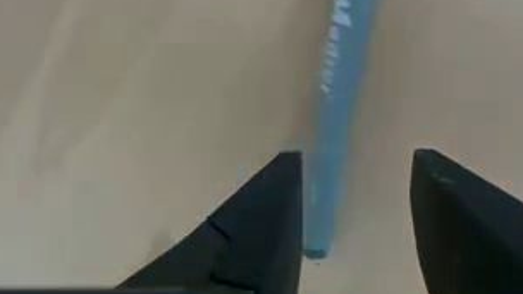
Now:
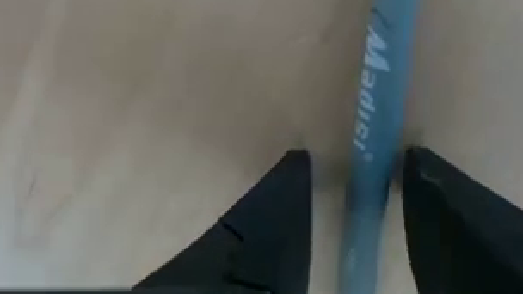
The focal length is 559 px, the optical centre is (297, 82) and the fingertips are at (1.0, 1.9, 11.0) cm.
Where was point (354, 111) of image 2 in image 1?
[321, 62]
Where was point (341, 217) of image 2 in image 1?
[307, 153]
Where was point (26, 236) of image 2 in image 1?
[43, 158]
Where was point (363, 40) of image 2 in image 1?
[331, 4]
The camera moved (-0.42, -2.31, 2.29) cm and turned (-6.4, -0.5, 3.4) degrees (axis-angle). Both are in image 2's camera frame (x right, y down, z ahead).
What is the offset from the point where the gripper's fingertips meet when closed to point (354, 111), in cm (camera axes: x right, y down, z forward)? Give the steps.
Same point in image 1: (321, 62)
Lens distortion: small
Corrected for the turn = (321, 62) rotated by (6.4, 0.5, -3.4) degrees = (323, -3)
Parallax in y = -3 − 111 = -114 px
Pixels from centre = -3 − 82 = -85 px
Depth = (focal length × move down − pixels from centre × move ahead) ÷ parallax = (559 × (-2.31) − (-85) × 2.29) ÷ (-114) = (-1291.29 − (-194.65)) ÷ (-114) = -1096.64 ÷ (-114) = 9.6 cm
Right of the camera = (x − centre x) × depth ÷ focal length = (354 − 297) × 9.6 ÷ 559 = 1.0 cm
Down from the camera = (y − centre y) × depth ÷ focal length = (111 − 82) × 9.6 ÷ 559 = 0.5 cm
From the fingertips = (right, down, depth) − fingertips = (1.0, 0.5, 9.6) − (1.0, 1.9, 11.0) = (0.0, -1.4, -1.4) cm
Between the fingers? maybe
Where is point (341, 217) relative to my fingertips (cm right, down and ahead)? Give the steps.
Same point in image 1: (307, 153)
Lens distortion: small
Corrected for the turn = (307, 153) rotated by (6.4, 0.5, -3.4) degrees = (314, 89)
Parallax in y = 89 − 217 = -128 px
Pixels from centre = 89 − 82 = 7 px
Depth = (focal length × move down − pixels from centre × move ahead) ÷ parallax = (559 × (-2.31) − 7 × 2.29) ÷ (-128) = (-1291.29 − 16.03) ÷ (-128) = -1307.32 ÷ (-128) = 10.2 cm
Right of the camera = (x − centre x) × depth ÷ focal length = (341 − 297) × 10.2 ÷ 559 = 0.8 cm
Down from the camera = (y − centre y) × depth ÷ focal length = (217 − 82) × 10.2 ÷ 559 = 2.5 cm
From the fingertips = (right, down, depth) − fingertips = (0.8, 2.5, 10.2) − (1.0, 1.9, 11.0) = (-0.2, 0.6, -0.8) cm
Between the fingers? yes
